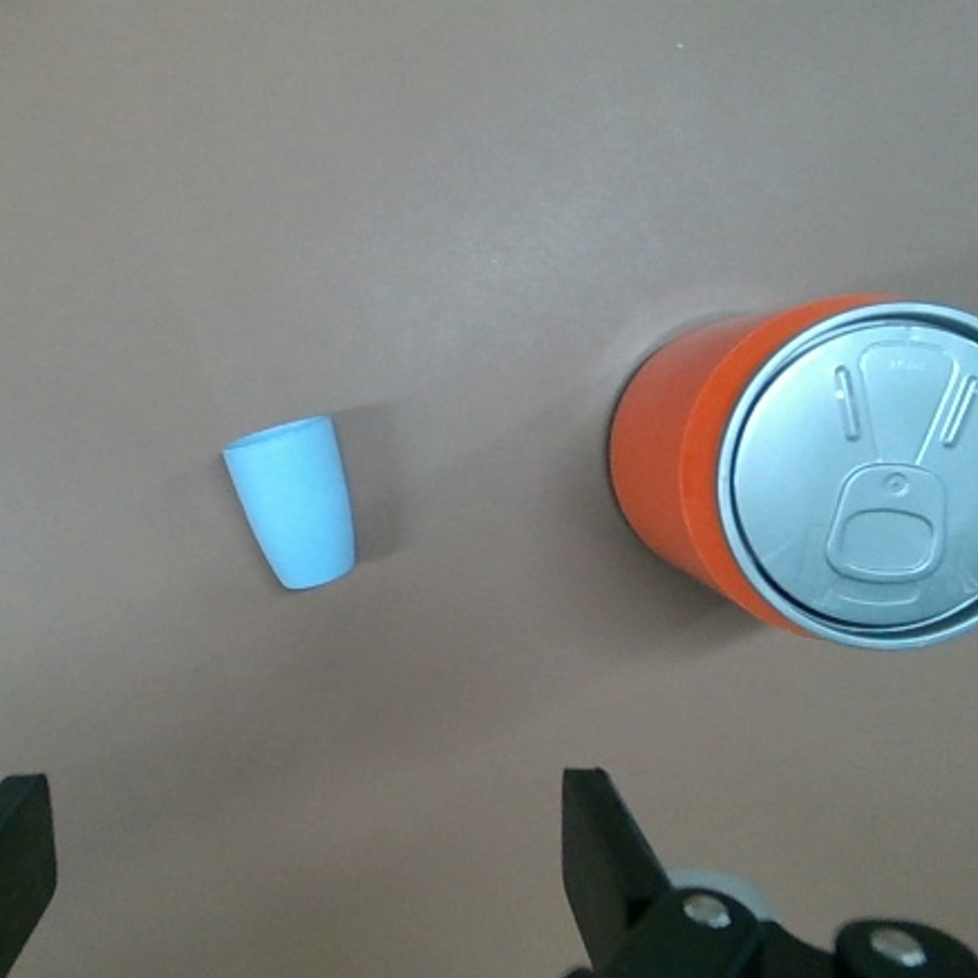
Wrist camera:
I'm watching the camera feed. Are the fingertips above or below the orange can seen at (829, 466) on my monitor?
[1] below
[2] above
[1] below
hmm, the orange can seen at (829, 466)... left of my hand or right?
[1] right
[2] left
[1] right
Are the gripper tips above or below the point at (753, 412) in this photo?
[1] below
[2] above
[1] below
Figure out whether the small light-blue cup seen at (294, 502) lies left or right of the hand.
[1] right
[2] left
[2] left
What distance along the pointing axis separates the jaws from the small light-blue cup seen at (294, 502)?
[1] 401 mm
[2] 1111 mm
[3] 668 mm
[1] 401 mm
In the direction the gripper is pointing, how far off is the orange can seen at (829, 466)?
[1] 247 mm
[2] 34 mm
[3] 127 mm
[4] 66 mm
[1] 247 mm
